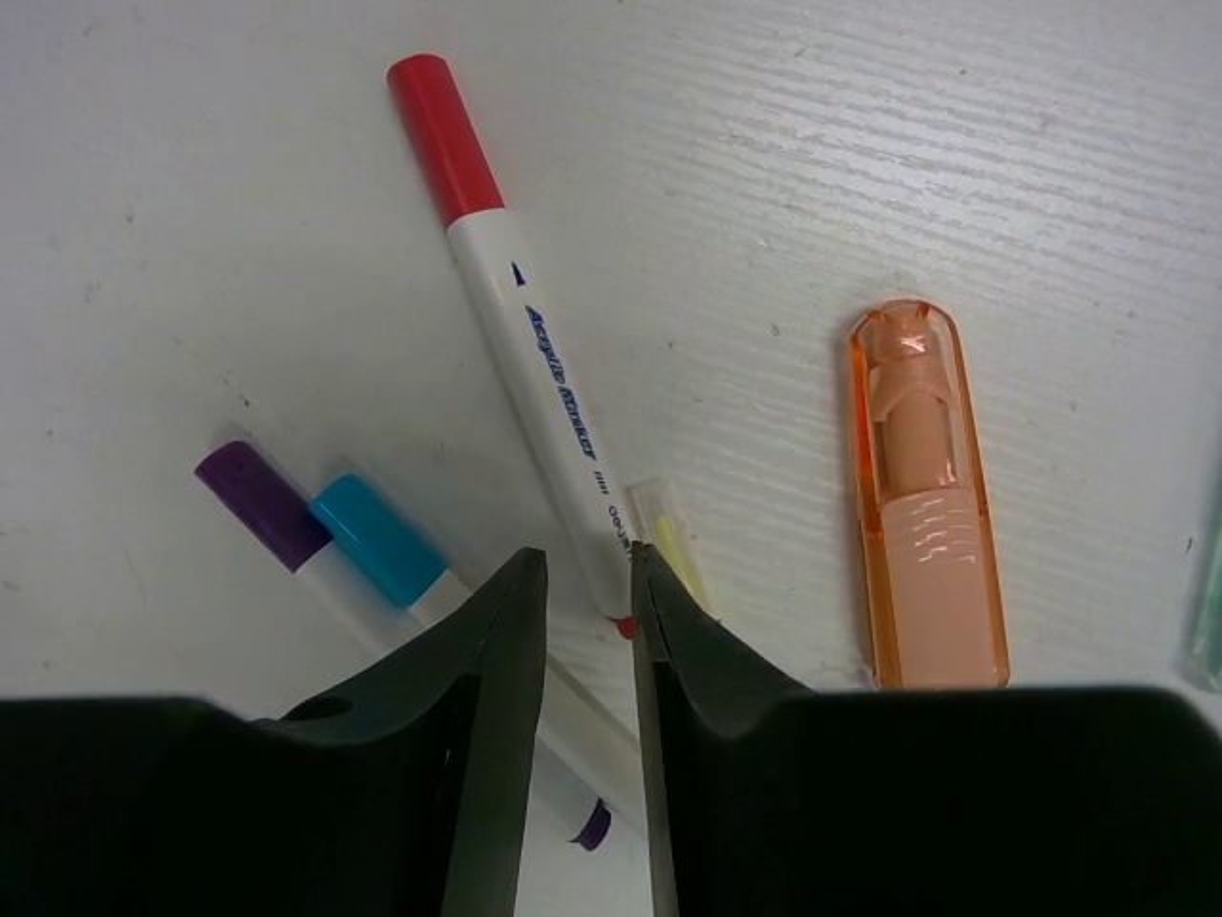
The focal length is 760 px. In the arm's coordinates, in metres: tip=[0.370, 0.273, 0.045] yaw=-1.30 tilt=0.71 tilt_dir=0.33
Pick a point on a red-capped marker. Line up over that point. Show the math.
Red-capped marker: pixel (514, 325)
Spot straight below the gripper: (594, 540)
Gap right in the image ≈ -0.015 m
Gap up in the image ≈ 0.046 m
Image right, in the arm's axes = (cos(yaw), sin(yaw)) = (cos(-1.30), sin(-1.30)) = (0.267, -0.964)
Image up, in the arm's axes = (-sin(yaw), cos(yaw)) = (0.964, 0.267)
Move = gap right × image right + gap up × image up = -0.015 × (0.267, -0.964) + 0.046 × (0.964, 0.267) = (0.040, 0.027) m
Target = tip + move = (0.370, 0.273) + (0.040, 0.027) = (0.410, 0.300) m
Distance to move = √(0.040² + 0.027²) = 0.048 m
Already lined up (within 0.02 m)? 0.048 ≥ 0.02, so no
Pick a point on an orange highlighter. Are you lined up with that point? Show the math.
Orange highlighter: pixel (928, 497)
Spot straight below the gripper: (594, 540)
Gap right in the image ≈ 0.067 m
Gap up in the image ≈ 0.012 m
Image right, in the arm's axes = (cos(yaw), sin(yaw)) = (cos(-1.30), sin(-1.30)) = (0.267, -0.964)
Image up, in the arm's axes = (-sin(yaw), cos(yaw)) = (0.964, 0.267)
Move = gap right × image right + gap up × image up = 0.067 × (0.267, -0.964) + 0.012 × (0.964, 0.267) = (0.029, -0.061) m
Target = tip + move = (0.370, 0.273) + (0.029, -0.061) = (0.399, 0.212) m
Distance to move = √(0.029² + (-0.061)²) = 0.068 m
Lined up (within 0.02 m)? 0.068 ≥ 0.02, so no
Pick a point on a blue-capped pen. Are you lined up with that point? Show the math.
Blue-capped pen: pixel (375, 541)
Spot straight below the gripper: (594, 540)
Gap right in the image ≈ -0.047 m
Gap up in the image ≈ 0.000 m
Image right, in the arm's axes = (cos(yaw), sin(yaw)) = (cos(-1.30), sin(-1.30)) = (0.267, -0.964)
Image up, in the arm's axes = (-sin(yaw), cos(yaw)) = (0.964, 0.267)
Move = gap right × image right + gap up × image up = -0.047 × (0.267, -0.964) + 0.000 × (0.964, 0.267) = (-0.013, 0.045) m
Target = tip + move = (0.370, 0.273) + (-0.013, 0.045) = (0.357, 0.318) m
Distance to move = √((-0.013)² + 0.045²) = 0.047 m
Lined up (within 0.02 m)? 0.047 ≥ 0.02, so no
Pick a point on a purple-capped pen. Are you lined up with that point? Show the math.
Purple-capped pen: pixel (260, 501)
Spot straight below the gripper: (594, 540)
Gap right in the image ≈ -0.071 m
Gap up in the image ≈ 0.009 m
Image right, in the arm's axes = (cos(yaw), sin(yaw)) = (cos(-1.30), sin(-1.30)) = (0.267, -0.964)
Image up, in the arm's axes = (-sin(yaw), cos(yaw)) = (0.964, 0.267)
Move = gap right × image right + gap up × image up = -0.071 × (0.267, -0.964) + 0.009 × (0.964, 0.267) = (-0.010, 0.071) m
Target = tip + move = (0.370, 0.273) + (-0.010, 0.071) = (0.360, 0.344) m
Distance to move = √((-0.010)² + 0.071²) = 0.072 m
Lined up (within 0.02 m)? 0.072 ≥ 0.02, so no
